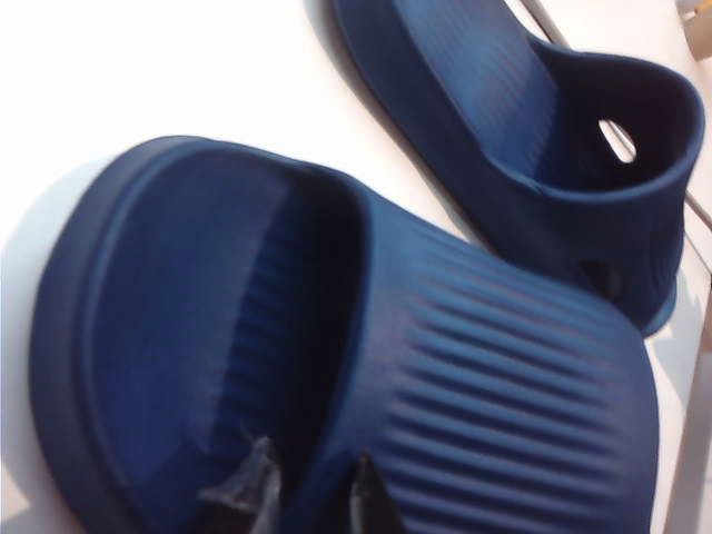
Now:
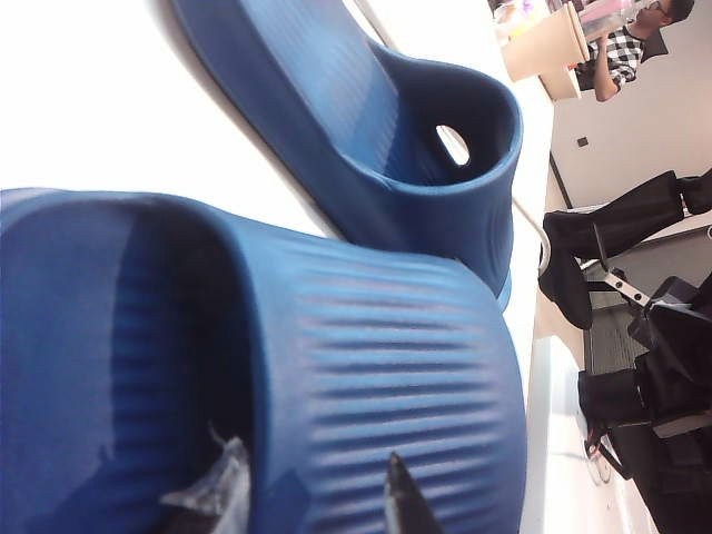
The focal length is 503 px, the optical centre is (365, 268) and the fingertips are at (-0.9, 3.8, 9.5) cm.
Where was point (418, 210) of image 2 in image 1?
[571, 216]
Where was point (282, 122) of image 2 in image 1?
[430, 129]
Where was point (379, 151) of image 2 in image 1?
[532, 152]
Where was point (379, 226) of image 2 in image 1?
[526, 232]
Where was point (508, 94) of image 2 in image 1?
[689, 86]
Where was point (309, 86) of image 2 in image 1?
[461, 90]
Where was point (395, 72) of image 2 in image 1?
[556, 68]
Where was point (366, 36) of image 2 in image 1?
[527, 32]
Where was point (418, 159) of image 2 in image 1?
[576, 159]
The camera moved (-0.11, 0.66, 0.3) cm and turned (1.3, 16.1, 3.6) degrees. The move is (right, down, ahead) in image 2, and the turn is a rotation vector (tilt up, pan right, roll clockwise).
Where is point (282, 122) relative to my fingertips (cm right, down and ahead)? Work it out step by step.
In image 1: (430, 129)
Lens distortion: small
Without the rotation = (430, 129) rotated by (-1.3, -16.1, -3.6) degrees = (279, 141)
Disparity in y = 141 - 122 = 19 px
Pixels from centre = 141 - 268 = -127 px
Depth = (focal length * move down - pixels from centre * move ahead) / disparity = (503 * 0.66 - (-127) * 0.3) / 19 = (331.98 - (-38.1)) / 19 = 370.08 / 19 = 19.5 cm
Right of the camera = (x - centre x) * depth / focal length = (282 - 365) * 19.5 / 503 = -3.2 cm
Down from the camera = (y - centre y) * depth / focal length = (122 - 268) * 19.5 / 503 = -5.7 cm
Offset = (right, down, depth) - fingertips = (-3.2, -5.7, 19.5) - (-0.9, 3.8, 9.5) = (-2.3, -9.5, 10.0) cm
Between the fingers? no
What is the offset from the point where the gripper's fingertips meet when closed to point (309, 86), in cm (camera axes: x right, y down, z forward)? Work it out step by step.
In image 1: (461, 90)
Lens distortion: small, but there's too little parallax to triangulate reliably
Estimated depth ~ 21.6 cm
Right of the camera = (x - centre x) * depth / focal length = (309 - 365) * 21.6 / 503 = -2.4 cm
Down from the camera = (y - centre y) * depth / focal length = (86 - 268) * 21.6 / 503 = -7.8 cm
Offset = (right, down, depth) - fingertips = (-2.4, -7.8, 21.6) - (-0.9, 3.8, 9.5) = (-1.5, -11.6, 12.1) cm
Between the fingers? no
